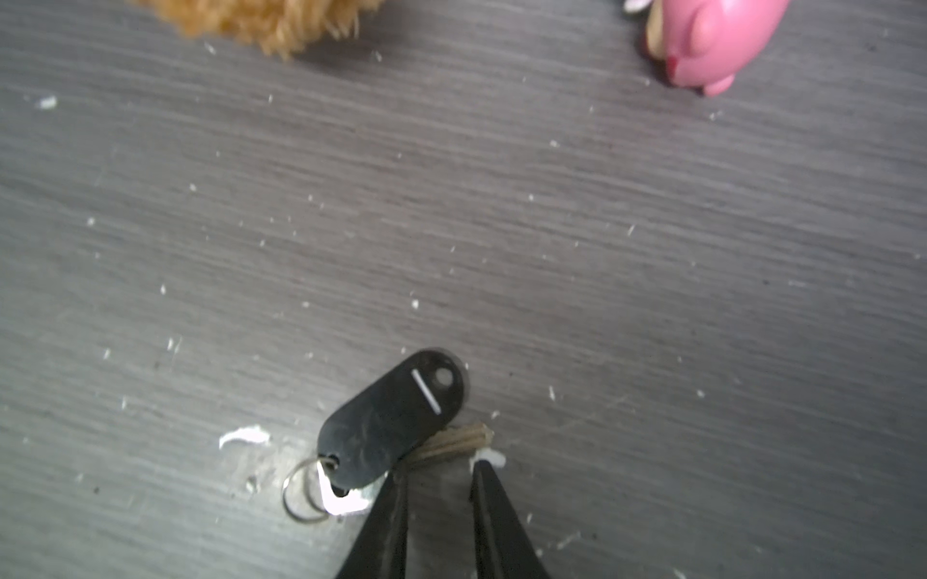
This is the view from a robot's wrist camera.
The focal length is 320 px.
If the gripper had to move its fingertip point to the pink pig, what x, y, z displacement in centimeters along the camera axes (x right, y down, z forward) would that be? (7.2, -11.5, -0.7)
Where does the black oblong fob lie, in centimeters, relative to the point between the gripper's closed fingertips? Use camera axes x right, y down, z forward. (-0.8, -2.0, 0.2)
